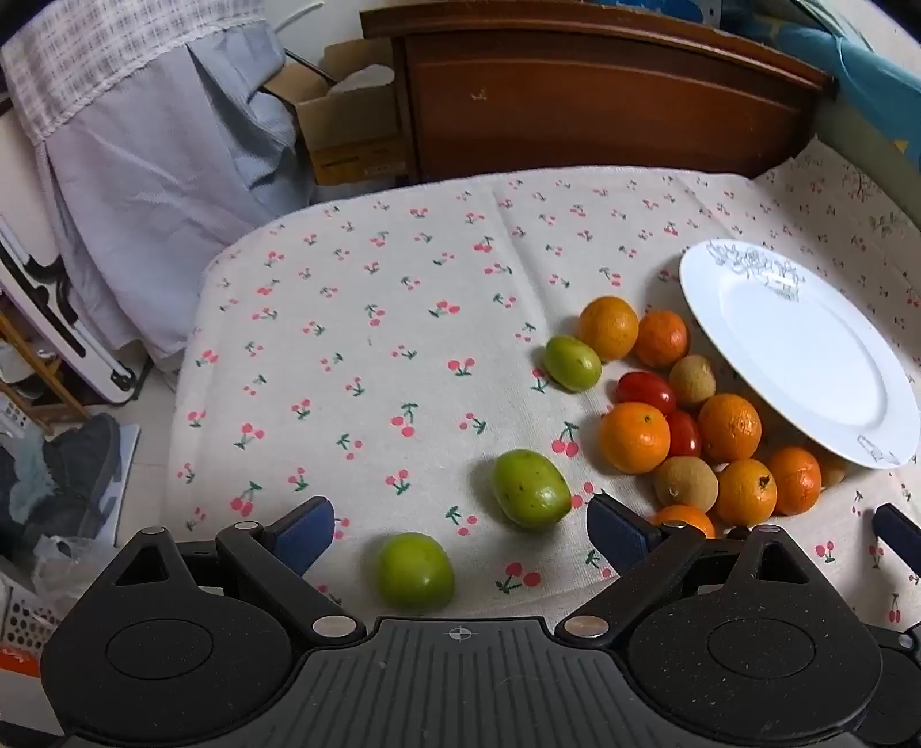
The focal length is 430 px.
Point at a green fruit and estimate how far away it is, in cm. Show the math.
Location: (529, 487)
Opposite edges: (503, 454), (555, 523)
Span in the image = sqrt((555 - 503)^2 + (523 - 454)^2) = 86 px
Real span: about 3.5 cm
Distance from the camera = focal length * real span / span in the image = 430 * 3.5 / 86 = 17.5 cm
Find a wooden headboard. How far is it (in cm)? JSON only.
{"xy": [500, 84], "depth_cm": 31.5}
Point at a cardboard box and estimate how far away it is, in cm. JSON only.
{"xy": [353, 138], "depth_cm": 46.3}
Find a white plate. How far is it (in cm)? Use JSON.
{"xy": [791, 336], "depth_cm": 22.5}
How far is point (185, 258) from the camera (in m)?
0.454
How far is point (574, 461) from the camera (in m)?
0.191
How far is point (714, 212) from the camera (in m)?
0.316
